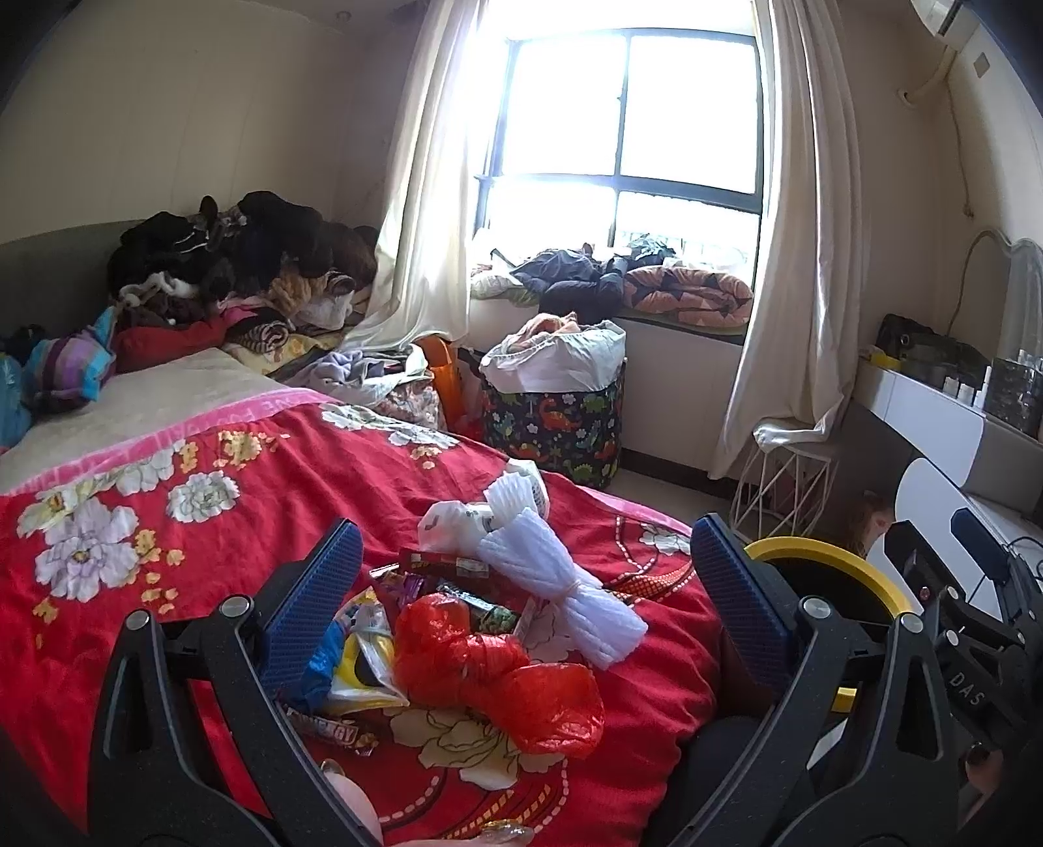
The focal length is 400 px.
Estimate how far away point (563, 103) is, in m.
2.095
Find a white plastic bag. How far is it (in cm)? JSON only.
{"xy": [585, 359], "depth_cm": 127.9}
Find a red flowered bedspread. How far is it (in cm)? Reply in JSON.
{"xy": [193, 524], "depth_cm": 32.8}
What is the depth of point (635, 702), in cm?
22.6
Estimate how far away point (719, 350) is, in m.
1.428
